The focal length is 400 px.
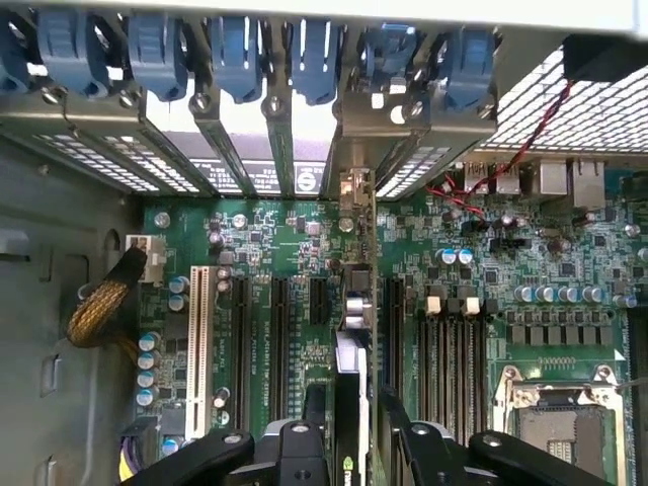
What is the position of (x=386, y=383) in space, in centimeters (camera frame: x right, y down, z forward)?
(3.4, 7.3, 21.5)

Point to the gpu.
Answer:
[350, 375]

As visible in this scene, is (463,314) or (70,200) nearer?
(70,200)

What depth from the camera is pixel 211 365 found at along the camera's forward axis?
20.9 cm

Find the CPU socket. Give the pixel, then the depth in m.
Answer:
[561,430], 0.219 m

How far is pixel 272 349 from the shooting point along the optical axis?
214mm

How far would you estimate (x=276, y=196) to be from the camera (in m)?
0.22

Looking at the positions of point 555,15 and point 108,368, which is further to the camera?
point 108,368

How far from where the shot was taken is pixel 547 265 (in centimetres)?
22.8

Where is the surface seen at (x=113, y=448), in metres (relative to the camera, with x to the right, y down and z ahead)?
(-0.103, 0.099, 0.194)

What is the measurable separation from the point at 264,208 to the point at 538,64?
0.15 metres

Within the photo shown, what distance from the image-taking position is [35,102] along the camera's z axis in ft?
0.35

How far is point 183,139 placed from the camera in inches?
5.13

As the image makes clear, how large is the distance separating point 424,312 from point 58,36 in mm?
194

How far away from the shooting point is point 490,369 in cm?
22.0

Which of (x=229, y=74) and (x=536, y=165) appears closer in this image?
(x=229, y=74)

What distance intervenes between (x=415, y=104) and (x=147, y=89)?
0.240 feet

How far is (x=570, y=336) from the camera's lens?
0.715 feet

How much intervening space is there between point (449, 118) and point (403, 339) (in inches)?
5.26
